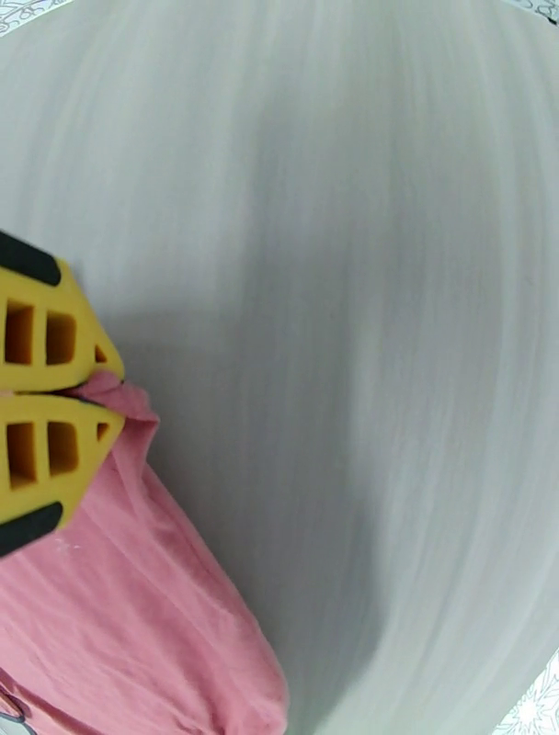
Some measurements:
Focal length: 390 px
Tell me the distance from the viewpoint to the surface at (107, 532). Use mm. Somewhere near 144 millimeters.
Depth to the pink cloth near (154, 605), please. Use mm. 155 millimeters or so.
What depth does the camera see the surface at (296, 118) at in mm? The camera is 120 millimeters from the surface at (296, 118).
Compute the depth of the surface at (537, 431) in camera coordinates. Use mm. Roughly 139 millimeters.
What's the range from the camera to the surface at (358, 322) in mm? I'd say 134 millimeters.
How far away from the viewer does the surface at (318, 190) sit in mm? 126 millimeters.
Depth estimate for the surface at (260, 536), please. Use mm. About 149 millimeters from the camera.
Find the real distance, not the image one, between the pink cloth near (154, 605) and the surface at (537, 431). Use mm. I'd say 194 millimeters.
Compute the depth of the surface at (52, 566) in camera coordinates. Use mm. I'd estimate 156 millimeters.
